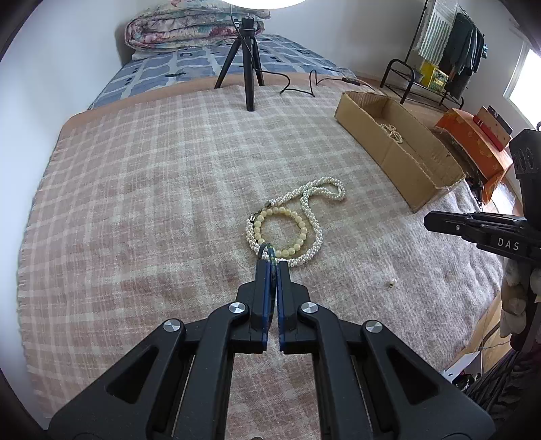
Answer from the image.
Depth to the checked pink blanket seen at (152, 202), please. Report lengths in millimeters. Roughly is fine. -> 232
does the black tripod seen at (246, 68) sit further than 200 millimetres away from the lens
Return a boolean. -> True
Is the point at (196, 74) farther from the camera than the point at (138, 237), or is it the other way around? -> point at (196, 74)
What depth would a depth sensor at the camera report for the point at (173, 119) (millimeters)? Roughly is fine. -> 333
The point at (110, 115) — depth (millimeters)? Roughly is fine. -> 337
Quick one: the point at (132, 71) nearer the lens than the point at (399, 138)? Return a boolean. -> False
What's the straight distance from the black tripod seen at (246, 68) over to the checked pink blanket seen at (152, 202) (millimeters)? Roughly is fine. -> 308
